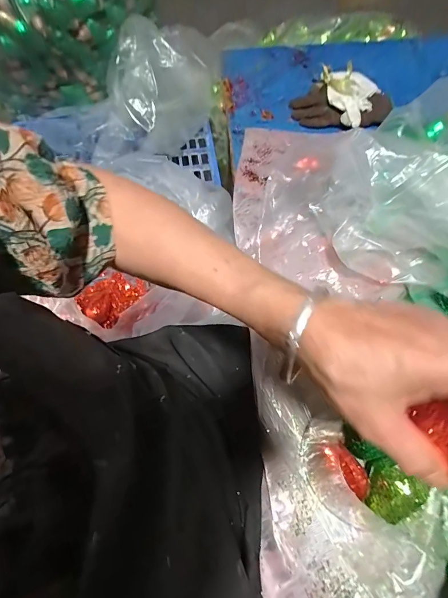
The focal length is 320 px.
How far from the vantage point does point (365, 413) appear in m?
0.167

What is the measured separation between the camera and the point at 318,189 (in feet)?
1.462

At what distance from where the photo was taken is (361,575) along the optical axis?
33.0 centimetres

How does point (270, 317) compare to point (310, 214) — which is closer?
point (270, 317)

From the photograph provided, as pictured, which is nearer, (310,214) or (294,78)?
(310,214)

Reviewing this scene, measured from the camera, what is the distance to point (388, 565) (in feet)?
1.092

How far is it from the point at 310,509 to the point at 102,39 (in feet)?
3.654

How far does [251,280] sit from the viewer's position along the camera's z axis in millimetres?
197

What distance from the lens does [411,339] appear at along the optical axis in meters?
0.160

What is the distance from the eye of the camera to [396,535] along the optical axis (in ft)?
1.127

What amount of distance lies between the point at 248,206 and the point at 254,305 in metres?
0.364

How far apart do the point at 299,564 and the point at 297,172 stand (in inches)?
17.90

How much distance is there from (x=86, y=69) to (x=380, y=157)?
0.901 metres

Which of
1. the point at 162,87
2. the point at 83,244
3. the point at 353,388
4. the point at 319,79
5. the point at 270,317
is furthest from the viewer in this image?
the point at 162,87

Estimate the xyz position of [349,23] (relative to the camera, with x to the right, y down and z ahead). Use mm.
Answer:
(337, -737, 868)

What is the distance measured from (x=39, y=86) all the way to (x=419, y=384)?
3.730 ft

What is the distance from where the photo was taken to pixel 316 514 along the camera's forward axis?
13.84 inches

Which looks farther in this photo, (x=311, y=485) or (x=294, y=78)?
(x=294, y=78)

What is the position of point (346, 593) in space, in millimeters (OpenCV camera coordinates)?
(123, 295, 325)

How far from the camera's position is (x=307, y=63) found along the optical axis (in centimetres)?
69.0

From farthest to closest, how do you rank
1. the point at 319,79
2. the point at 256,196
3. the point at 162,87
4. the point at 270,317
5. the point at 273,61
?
the point at 162,87, the point at 273,61, the point at 319,79, the point at 256,196, the point at 270,317

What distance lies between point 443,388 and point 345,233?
31.9cm

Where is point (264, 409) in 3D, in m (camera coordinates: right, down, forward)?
(0.049, 0.134, 0.395)
